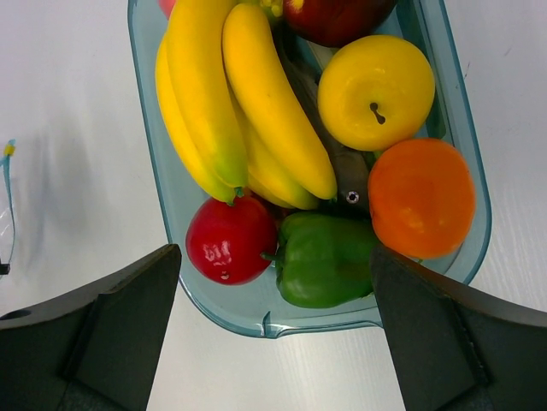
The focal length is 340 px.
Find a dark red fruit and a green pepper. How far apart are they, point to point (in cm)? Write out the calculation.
Dark red fruit: at (333, 17), depth: about 22.1 cm
Green pepper: at (325, 257), depth: about 24.8 cm
Gap across the image: about 16.3 cm
Depth gap = 24.8 - 22.1 = 2.7 cm
Distance = sqrt(gap across the image^2 + depth gap^2) = sqrt(16.3^2 + 2.7^2) = 16.5 cm
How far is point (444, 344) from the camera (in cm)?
8.4
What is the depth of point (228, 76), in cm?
22.5
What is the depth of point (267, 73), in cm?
21.7
